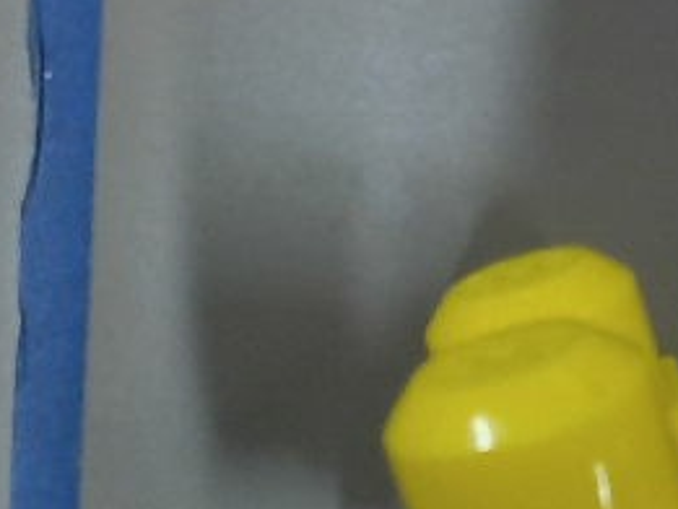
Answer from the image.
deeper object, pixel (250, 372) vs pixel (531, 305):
pixel (250, 372)
